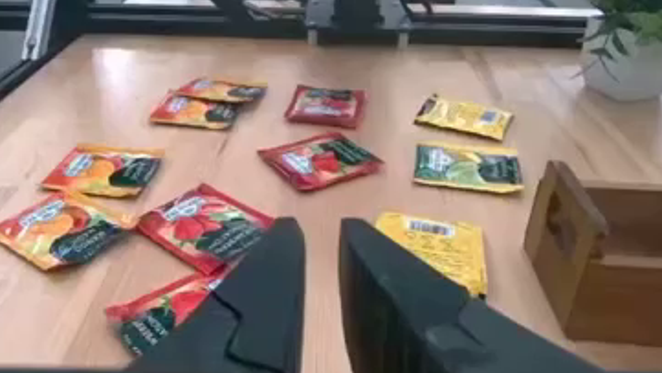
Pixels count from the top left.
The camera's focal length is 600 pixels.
Looking at this photo, would you say pixel (x=536, y=362) is nearer to the camera than pixel (x=169, y=105)? Write 1 for yes and 0 for no. -> 1
Judge whether pixel (x=419, y=353) lies more than 4 cm away from the camera. Write 1 for yes and 0 for no. -> 1
Between pixel (x=316, y=241) and pixel (x=332, y=125), which is further from where the shot was taken? -> Pixel (x=332, y=125).
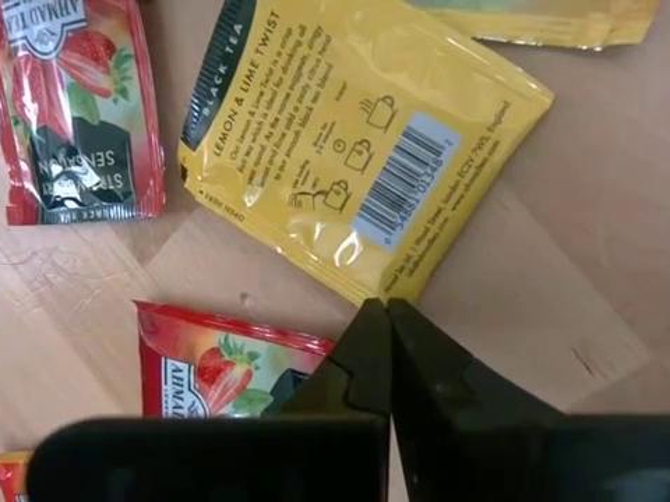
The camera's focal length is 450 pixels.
Looking at this photo, would you say pixel (x=57, y=261) is nearer to the camera than pixel (x=233, y=145)? Write 1 for yes and 0 for no. -> 0
Judge whether pixel (x=627, y=243) lies more than 20 cm away from the camera. Write 1 for yes and 0 for no. -> 0
